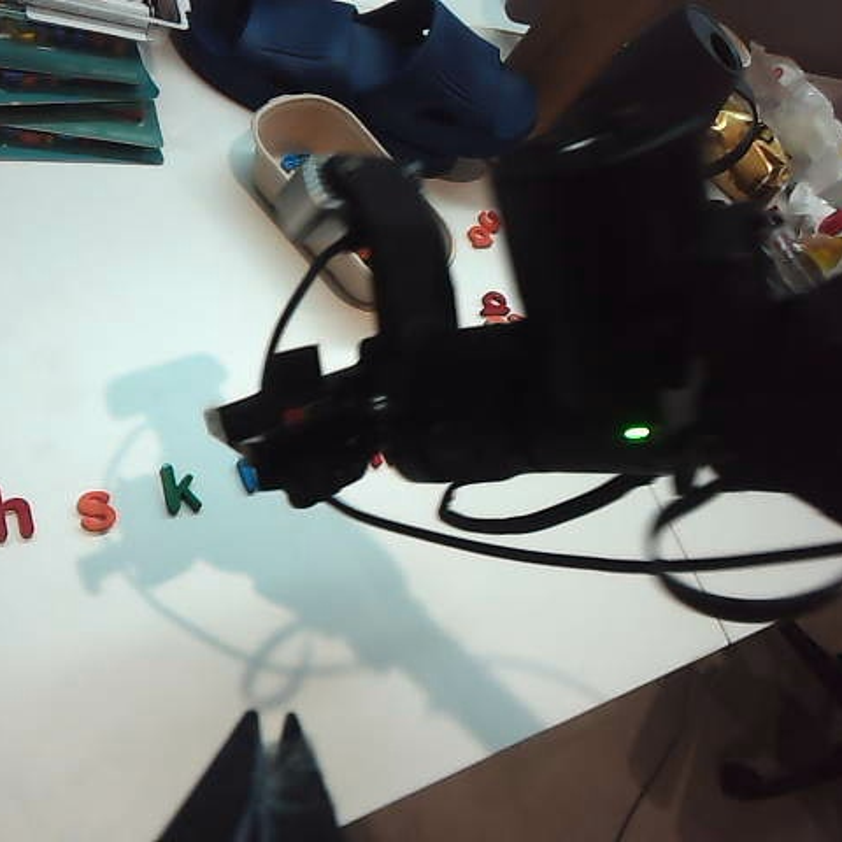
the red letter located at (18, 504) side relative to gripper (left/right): Left
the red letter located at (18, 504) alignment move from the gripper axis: Left: 177 mm / down: 177 mm
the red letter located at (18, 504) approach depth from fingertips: 303 mm
